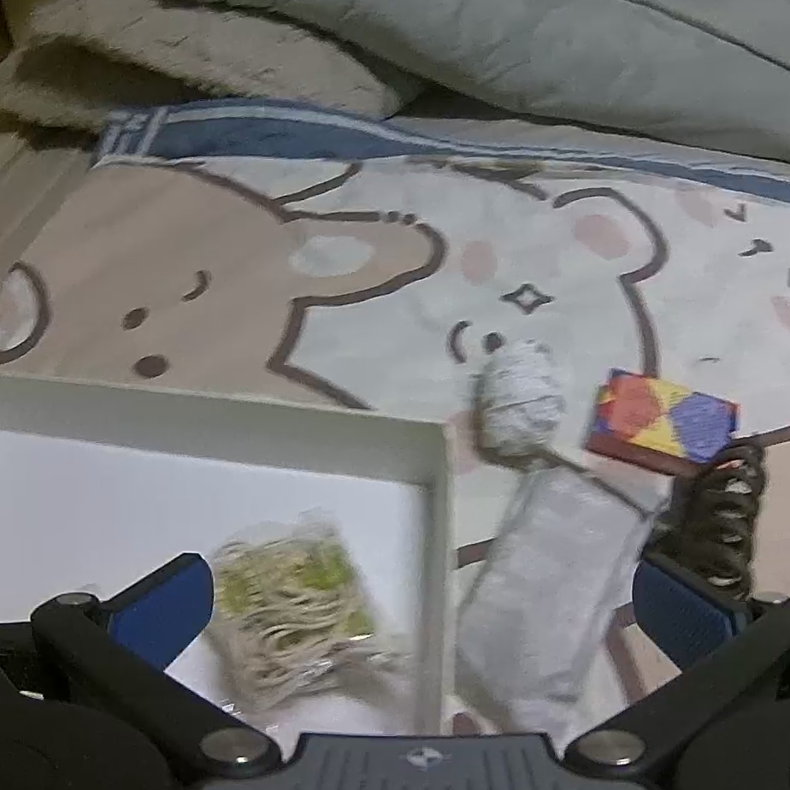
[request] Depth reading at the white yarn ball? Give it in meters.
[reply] 0.356
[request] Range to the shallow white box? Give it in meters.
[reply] 0.323
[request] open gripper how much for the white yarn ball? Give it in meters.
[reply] 0.049
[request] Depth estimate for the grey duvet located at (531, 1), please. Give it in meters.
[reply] 0.626
